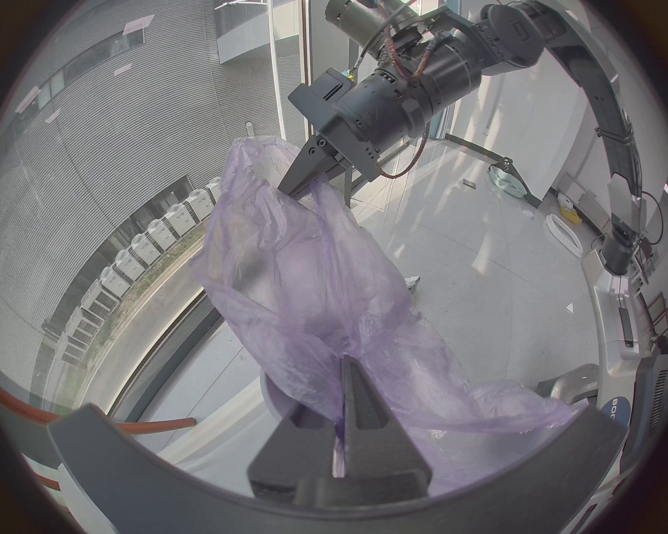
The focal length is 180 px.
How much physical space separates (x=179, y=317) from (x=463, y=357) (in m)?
0.898

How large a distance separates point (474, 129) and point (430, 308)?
2.711 metres

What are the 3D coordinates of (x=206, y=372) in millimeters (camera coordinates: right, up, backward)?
(-376, -308, -420)

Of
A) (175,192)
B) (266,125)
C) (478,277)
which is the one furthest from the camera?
(478,277)

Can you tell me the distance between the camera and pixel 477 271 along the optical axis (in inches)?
25.16

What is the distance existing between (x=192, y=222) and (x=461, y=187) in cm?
152.3

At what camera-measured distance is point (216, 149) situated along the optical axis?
0.359 meters

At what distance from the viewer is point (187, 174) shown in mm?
329

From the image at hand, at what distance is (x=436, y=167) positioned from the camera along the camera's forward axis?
4.086ft

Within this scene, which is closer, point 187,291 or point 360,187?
point 187,291

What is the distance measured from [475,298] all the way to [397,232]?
410 millimetres

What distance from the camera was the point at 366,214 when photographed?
0.834 meters

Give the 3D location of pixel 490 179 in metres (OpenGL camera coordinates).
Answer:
(1.429, 0.805, -1.240)

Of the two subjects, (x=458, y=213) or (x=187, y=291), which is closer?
(x=187, y=291)

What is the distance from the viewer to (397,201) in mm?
909

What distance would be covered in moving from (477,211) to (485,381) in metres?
0.949

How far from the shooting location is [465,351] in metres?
0.461

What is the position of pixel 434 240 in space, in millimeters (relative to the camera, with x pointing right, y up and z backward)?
(442, 119, -735)

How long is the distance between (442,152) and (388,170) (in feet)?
3.090

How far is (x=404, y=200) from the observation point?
91.7 centimetres

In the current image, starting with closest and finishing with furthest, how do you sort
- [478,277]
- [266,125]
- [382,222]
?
[266,125]
[478,277]
[382,222]

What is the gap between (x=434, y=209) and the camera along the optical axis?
87.8cm

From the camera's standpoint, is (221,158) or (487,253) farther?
(487,253)
